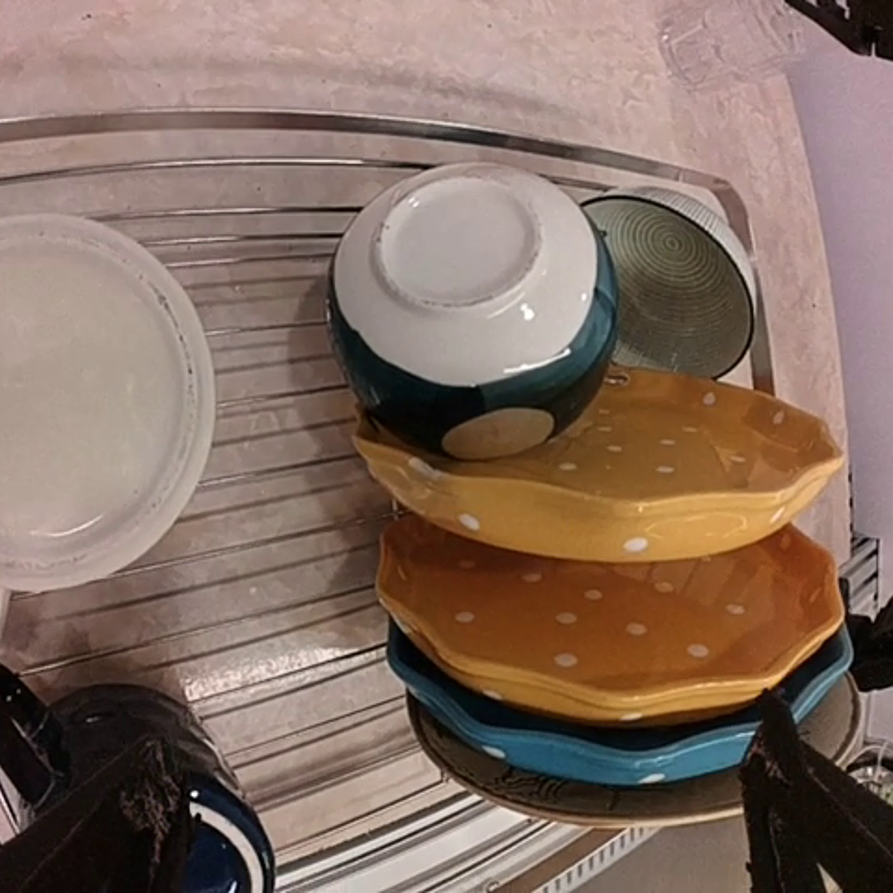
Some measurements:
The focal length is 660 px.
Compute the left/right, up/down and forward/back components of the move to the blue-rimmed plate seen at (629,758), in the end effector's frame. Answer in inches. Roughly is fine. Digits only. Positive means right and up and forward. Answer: (2, -3, 2)
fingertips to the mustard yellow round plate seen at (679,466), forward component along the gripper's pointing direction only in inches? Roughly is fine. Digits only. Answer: 6
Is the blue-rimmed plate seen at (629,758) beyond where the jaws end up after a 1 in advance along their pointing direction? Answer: Yes.
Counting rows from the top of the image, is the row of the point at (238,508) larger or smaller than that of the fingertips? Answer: Smaller.
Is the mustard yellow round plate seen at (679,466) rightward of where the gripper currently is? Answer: Yes.
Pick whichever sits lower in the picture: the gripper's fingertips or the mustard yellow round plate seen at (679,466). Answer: The gripper's fingertips.
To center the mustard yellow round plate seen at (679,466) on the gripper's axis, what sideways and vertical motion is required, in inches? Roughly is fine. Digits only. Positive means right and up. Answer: (3, -1)
